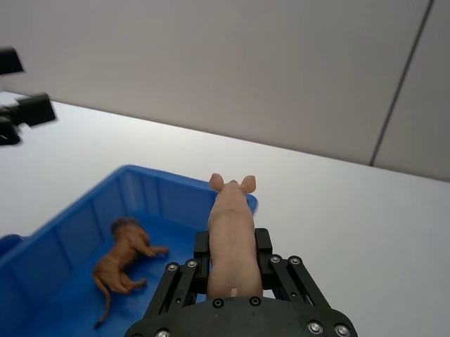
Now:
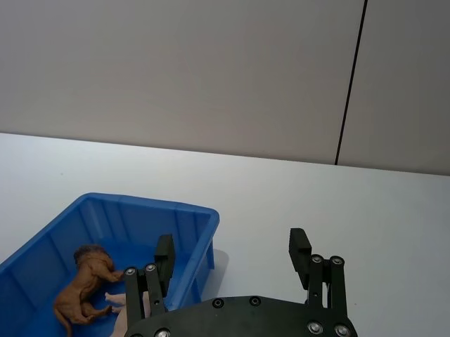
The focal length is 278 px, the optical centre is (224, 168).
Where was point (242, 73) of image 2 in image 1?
[288, 61]
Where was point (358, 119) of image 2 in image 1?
[403, 121]
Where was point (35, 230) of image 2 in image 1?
[71, 196]
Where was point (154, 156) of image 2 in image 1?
[187, 137]
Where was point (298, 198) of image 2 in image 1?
[331, 195]
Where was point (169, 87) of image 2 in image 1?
[211, 69]
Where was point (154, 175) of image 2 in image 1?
[187, 156]
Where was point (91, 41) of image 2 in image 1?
[138, 15]
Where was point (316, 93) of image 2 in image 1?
[363, 89]
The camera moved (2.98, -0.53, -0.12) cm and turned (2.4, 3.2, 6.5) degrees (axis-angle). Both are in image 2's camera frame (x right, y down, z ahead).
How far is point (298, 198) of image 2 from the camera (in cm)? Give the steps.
Match in image 1: (331, 195)
Lens distortion: small
Corrected for the turn = (331, 195) rotated by (-2.4, -3.2, -6.5) degrees = (317, 195)
Shift in x = 317 - 298 = 19 px
Pixels from centre = 317 - 224 = 93 px
Depth = (focal length × move right - pixels from centre × move ahead) / shift = (278 × 2.98 - 93 × (-0.12)) / 19 = (828.44 - (-11.16)) / 19 = 839.6 / 19 = 44.2 cm
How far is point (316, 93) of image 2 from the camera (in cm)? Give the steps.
Match in image 1: (363, 89)
Lens distortion: small
Corrected for the turn = (363, 89) rotated by (-2.4, -3.2, -6.5) degrees = (334, 89)
Shift in x = 334 - 316 = 18 px
Pixels from centre = 334 - 224 = 110 px
Depth = (focal length × move right - pixels from centre × move ahead) / shift = (278 × 2.98 - 110 × (-0.12)) / 18 = (828.44 - (-13.2)) / 18 = 841.64 / 18 = 46.8 cm
